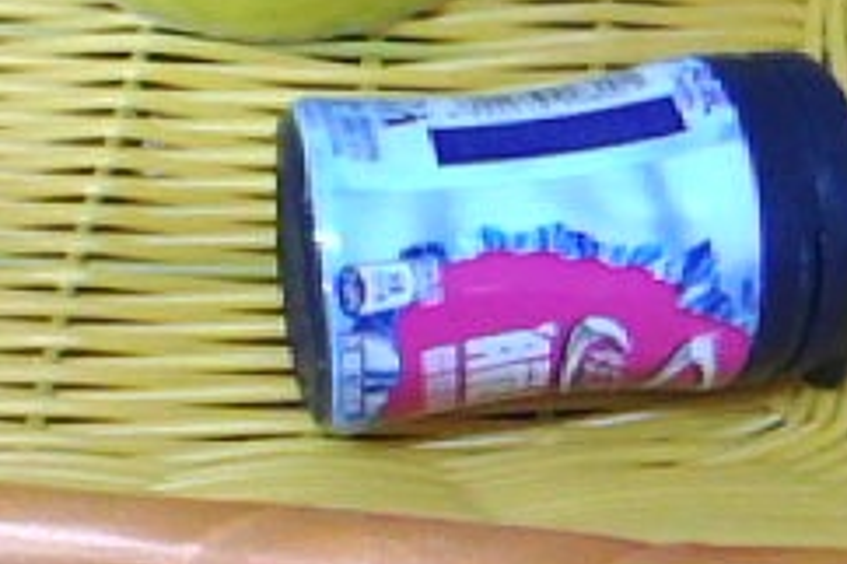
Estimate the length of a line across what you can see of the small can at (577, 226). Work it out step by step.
Actual size ≈ 4.3 cm
Endpoints: (561, 89), (597, 399)
Size in the image = √((597 − 561)² + (399 − 89)²) = 312 px
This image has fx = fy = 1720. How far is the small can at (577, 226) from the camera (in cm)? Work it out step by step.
Depth = focal length × actual size ÷ size in the image = 1720 × 4.3 ÷ 312 = 23.7 cm
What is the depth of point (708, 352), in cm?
23.5
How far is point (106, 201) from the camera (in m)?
0.285
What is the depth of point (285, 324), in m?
0.275
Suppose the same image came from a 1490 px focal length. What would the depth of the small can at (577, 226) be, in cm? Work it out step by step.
Depth = focal length × actual size ÷ size in the image = 1490 × 4.3 ÷ 312 = 20.5 cm
